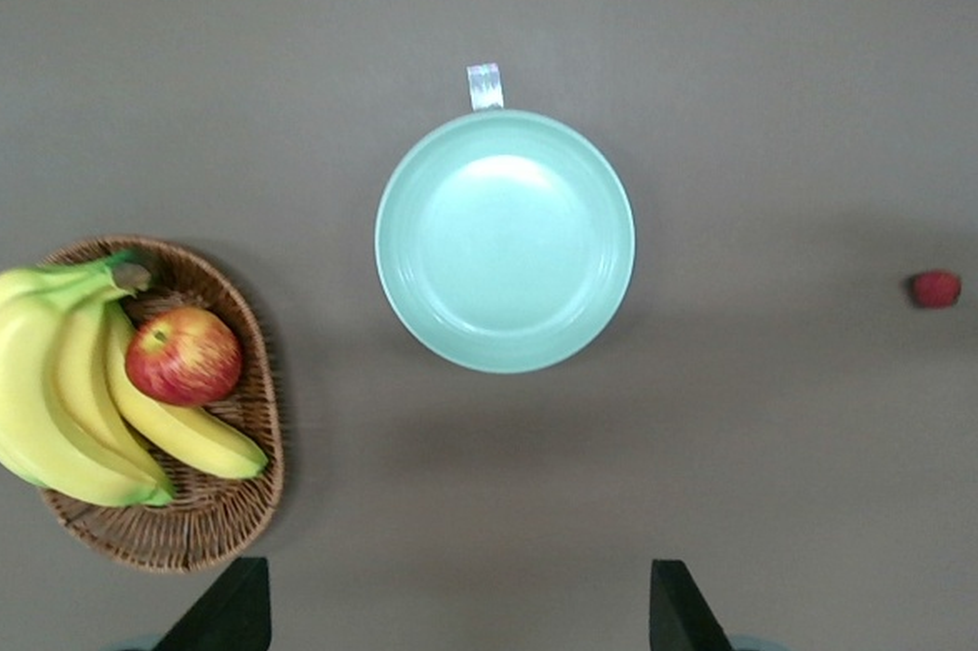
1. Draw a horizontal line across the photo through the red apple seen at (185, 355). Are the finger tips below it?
yes
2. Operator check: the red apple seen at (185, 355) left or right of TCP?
left
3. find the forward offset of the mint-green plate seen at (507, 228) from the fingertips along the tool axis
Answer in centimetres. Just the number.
35.6
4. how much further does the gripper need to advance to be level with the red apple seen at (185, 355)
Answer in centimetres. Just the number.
30.5
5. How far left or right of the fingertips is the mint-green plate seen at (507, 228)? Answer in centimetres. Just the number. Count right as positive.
1.3
